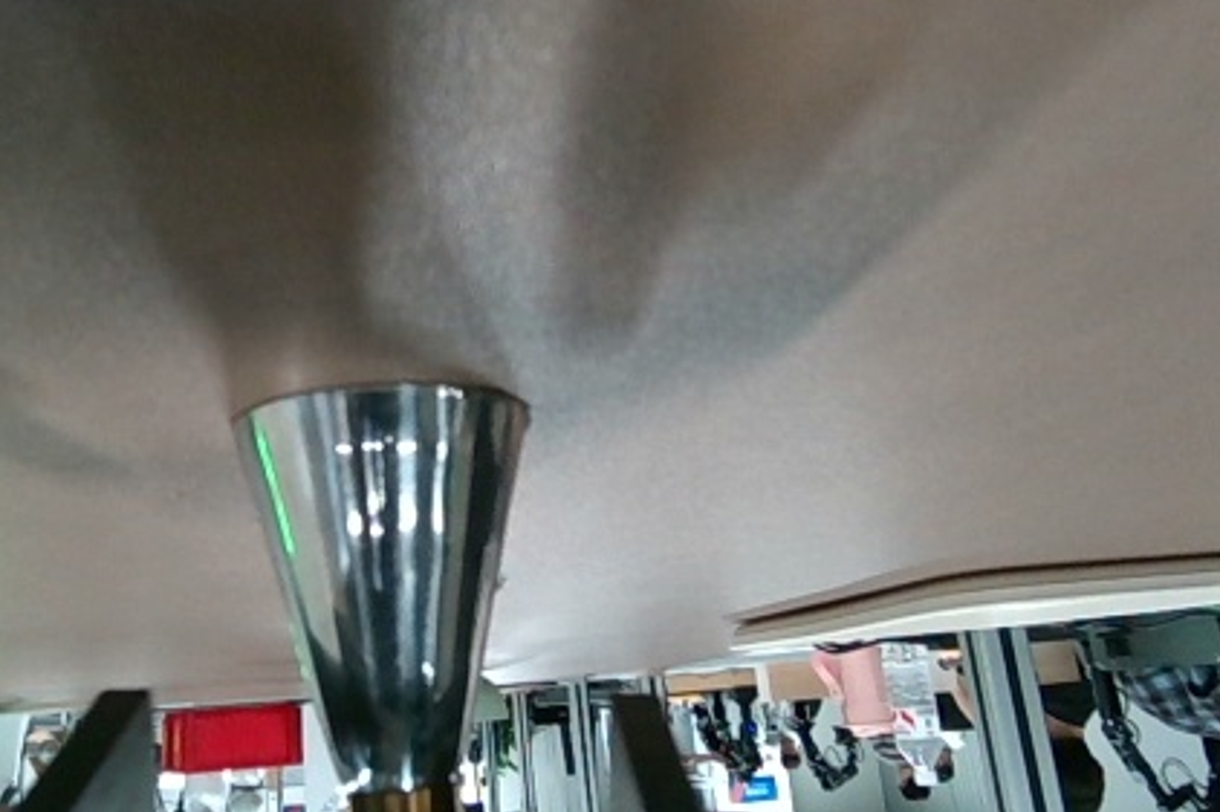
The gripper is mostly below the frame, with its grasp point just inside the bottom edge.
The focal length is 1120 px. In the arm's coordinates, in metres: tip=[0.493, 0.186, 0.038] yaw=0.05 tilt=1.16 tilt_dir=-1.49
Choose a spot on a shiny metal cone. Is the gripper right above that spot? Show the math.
Shiny metal cone: at (383, 553)
Going straight down, the gripper lands at: (355, 468)
Error right in the picture ≈ 0.006 m
Error up in the picture ≈ 0.036 m (measured in the arm's xy plane; from this camera angle, the point appears below the landing spot)
Picture right, in the arm's axes = (cos(yaw), sin(yaw)) = (cos(0.05), sin(0.05)) = (0.999, 0.050)
Picture up, in the arm's axes = (-sin(yaw), cos(yaw)) = (-0.050, 0.999)
Move = error right × picture right + error up × picture up = 0.006 × (0.999, 0.050) + 0.036 × (-0.050, 0.999) = (0.004, 0.036) m
Goal = tip + move = (0.493, 0.186) + (0.004, 0.036) = (0.497, 0.222) m
Distance to move = √(0.004² + 0.036²) = 0.036 m
Lined up (within 0.02 m)? 0.036 ≥ 0.02, so no
